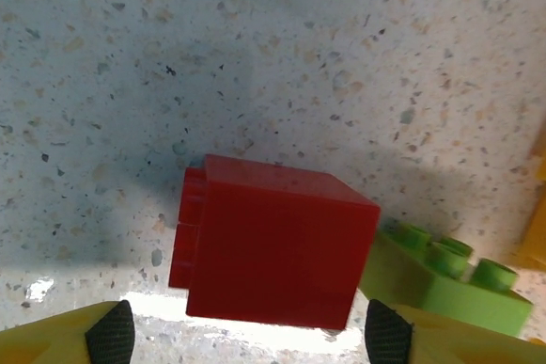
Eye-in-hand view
Aligning with the lime lego located at 438,276. Lateral correction? Vertical correction?
Answer: 45 millimeters to the right; 14 millimeters up
What's the move from fingertips to the red lego located at 273,244, per gripper axis?
Answer: 5 millimeters to the right; 26 millimeters up; 3 millimeters back
